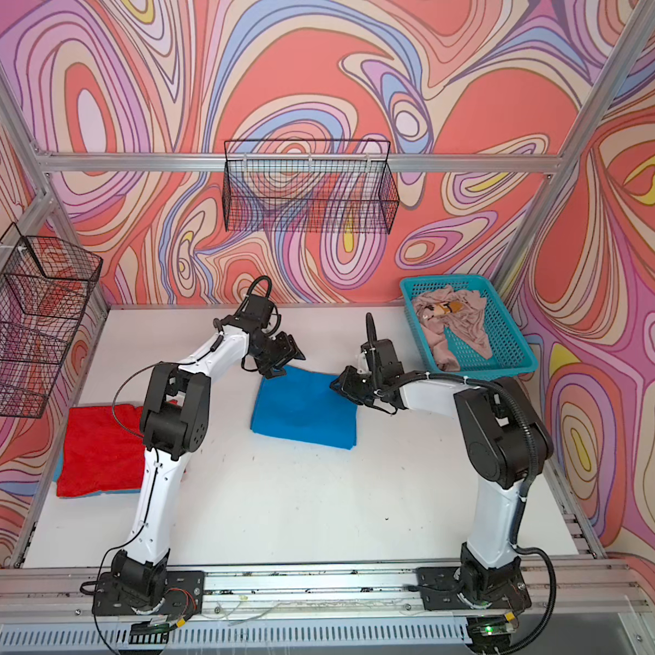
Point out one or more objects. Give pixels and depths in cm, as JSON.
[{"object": "aluminium frame corner post", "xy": [644, 15], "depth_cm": 72.0}, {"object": "beige t shirt", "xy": [463, 312], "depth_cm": 117.7}, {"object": "aluminium horizontal back bar", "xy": [47, 163], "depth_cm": 90.7}, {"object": "aluminium base rail", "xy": [244, 611], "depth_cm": 73.8}]
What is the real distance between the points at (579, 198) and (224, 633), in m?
1.163
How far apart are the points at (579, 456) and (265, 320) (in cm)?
77.3
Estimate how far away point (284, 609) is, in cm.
73.2
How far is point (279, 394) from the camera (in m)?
1.001
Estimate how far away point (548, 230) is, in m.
1.012
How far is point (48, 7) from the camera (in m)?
0.723
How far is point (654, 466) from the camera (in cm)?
71.0
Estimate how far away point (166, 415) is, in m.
0.621
